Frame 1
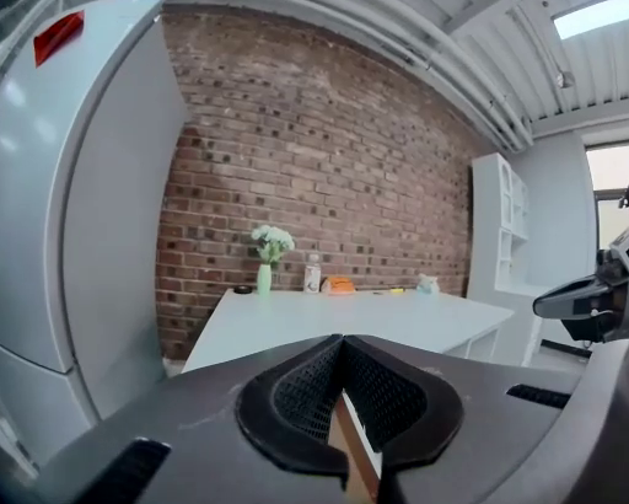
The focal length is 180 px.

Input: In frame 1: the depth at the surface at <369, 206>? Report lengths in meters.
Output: 0.988
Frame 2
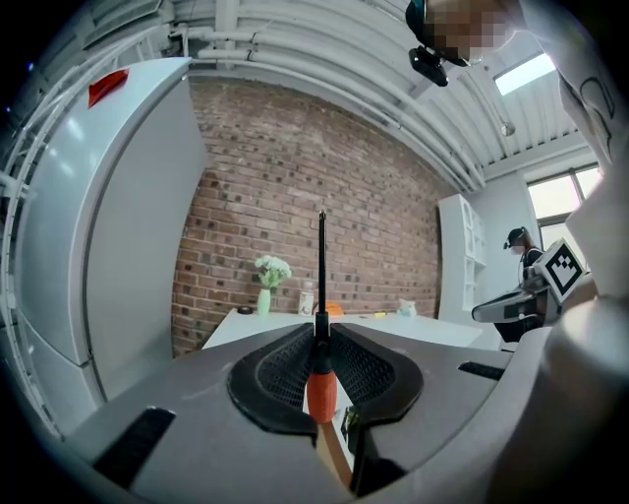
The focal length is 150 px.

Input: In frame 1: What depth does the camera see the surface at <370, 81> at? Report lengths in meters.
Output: 0.936
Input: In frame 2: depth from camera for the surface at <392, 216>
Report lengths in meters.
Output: 1.125
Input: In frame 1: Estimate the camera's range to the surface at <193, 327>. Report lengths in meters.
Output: 0.762
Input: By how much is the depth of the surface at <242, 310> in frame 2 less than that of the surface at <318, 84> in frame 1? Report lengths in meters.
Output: 0.230
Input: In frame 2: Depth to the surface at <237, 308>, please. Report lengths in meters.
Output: 0.675
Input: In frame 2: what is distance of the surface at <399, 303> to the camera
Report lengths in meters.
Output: 1.074
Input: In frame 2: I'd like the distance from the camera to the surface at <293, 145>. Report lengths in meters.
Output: 0.871
